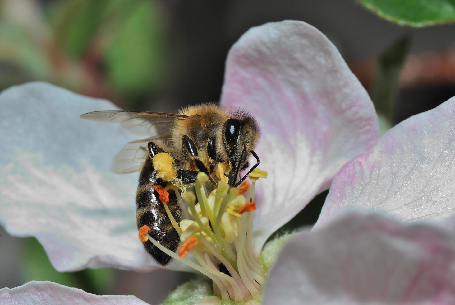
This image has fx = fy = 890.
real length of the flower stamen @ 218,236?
Approximately 0.4 in
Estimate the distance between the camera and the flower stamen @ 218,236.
Approximately 2.9 in
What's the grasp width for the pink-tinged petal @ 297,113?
Approximately 0.5 in
